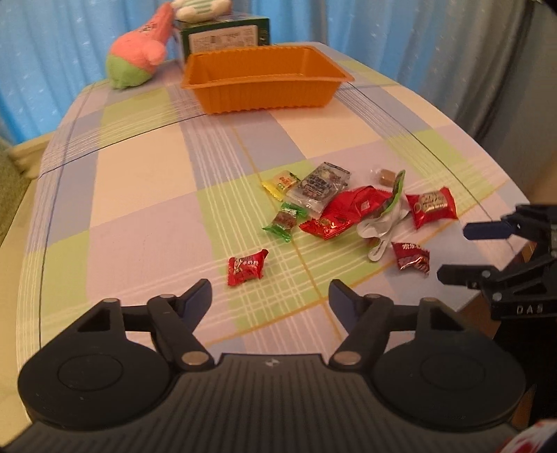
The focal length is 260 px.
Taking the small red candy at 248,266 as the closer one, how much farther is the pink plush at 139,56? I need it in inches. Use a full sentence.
Compared with the small red candy at 248,266, the pink plush at 139,56 is farther from the lens by 8.8 inches.
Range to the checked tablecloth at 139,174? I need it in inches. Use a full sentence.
From the lens, the checked tablecloth at 139,174 is about 12.5 inches away.
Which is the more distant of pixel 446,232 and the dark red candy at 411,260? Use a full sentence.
Comparing the dark red candy at 411,260 and pixel 446,232, the more distant object is pixel 446,232.
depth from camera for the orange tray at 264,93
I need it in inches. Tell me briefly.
The depth of the orange tray at 264,93 is 14.4 inches.
